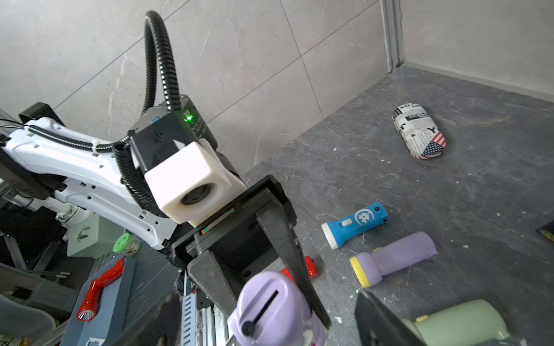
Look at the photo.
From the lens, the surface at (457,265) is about 12.4 inches away.
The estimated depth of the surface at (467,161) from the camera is 15.9 inches.
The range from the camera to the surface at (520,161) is 14.3 inches.
